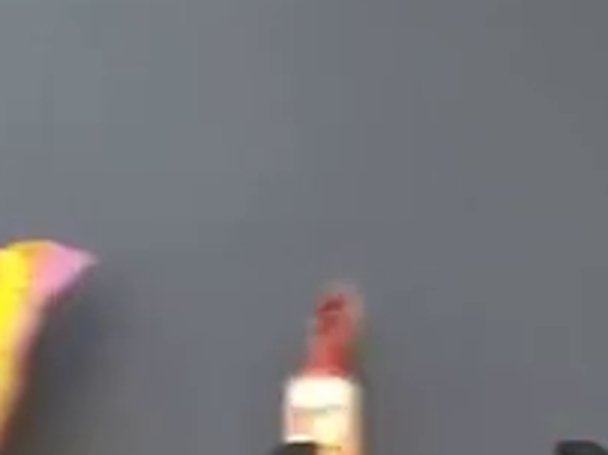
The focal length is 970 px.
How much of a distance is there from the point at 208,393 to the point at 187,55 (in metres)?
0.084

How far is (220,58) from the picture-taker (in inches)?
8.75

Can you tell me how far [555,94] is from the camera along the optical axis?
0.209 meters

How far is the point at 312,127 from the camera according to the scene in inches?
8.22

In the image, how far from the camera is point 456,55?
21.8 centimetres

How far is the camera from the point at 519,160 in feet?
0.655

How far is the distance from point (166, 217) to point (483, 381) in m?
0.072

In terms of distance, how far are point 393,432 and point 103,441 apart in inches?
2.02

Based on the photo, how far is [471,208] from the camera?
7.62 inches

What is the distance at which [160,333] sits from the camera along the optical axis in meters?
0.182

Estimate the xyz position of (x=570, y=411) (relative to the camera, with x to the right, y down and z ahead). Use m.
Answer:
(0.047, 0.032, 0.167)

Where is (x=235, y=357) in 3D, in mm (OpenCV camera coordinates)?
(-13, 24, 178)

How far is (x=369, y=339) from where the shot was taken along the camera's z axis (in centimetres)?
17.8

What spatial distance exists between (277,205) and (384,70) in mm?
42

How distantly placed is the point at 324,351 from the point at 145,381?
0.033 m

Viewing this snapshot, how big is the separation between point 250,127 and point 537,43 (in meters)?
0.067

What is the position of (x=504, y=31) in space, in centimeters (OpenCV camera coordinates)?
(4.5, -4.3, 22.1)

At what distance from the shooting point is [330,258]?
0.189 m
